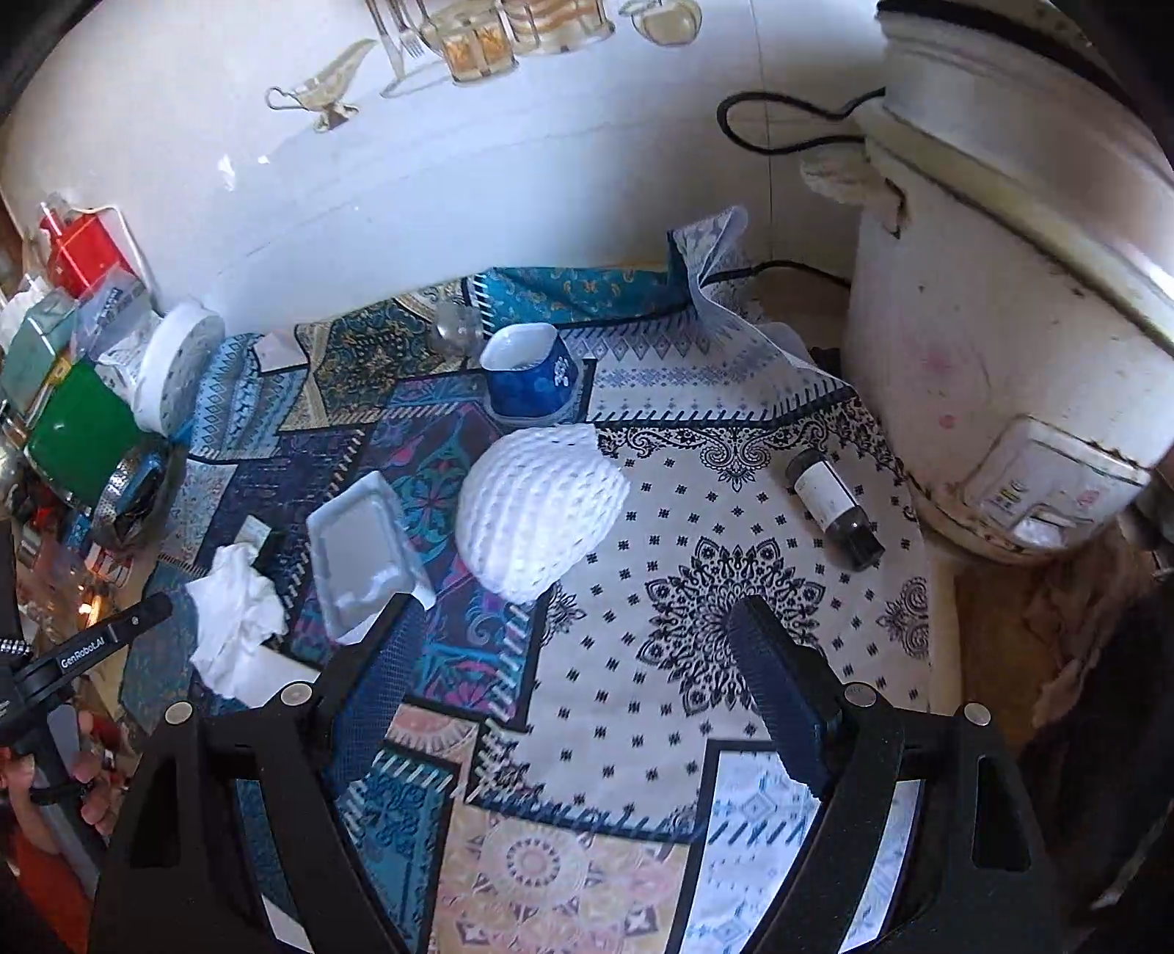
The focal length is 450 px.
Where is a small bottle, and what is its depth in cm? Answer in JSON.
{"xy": [813, 478], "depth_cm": 23.4}
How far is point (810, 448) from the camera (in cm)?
25.3
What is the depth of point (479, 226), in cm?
33.9
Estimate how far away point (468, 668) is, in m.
0.24
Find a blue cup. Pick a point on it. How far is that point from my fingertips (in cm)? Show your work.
Where the fingertips would meet: pixel (578, 610), depth ≈ 12.9 cm
Blue cup: pixel (532, 372), depth ≈ 29.2 cm
Ahead = object depth - fingertip depth = 29.2 - 12.9 = 16.3 cm
Right of the fingertips ≈ -2.9 cm
Down from the fingertips ≈ -11.2 cm
Straight-line distance = √(ahead² + right² + down²) = √(16.3² + (-2.9)² + (-11.2)²) = 20.0 cm
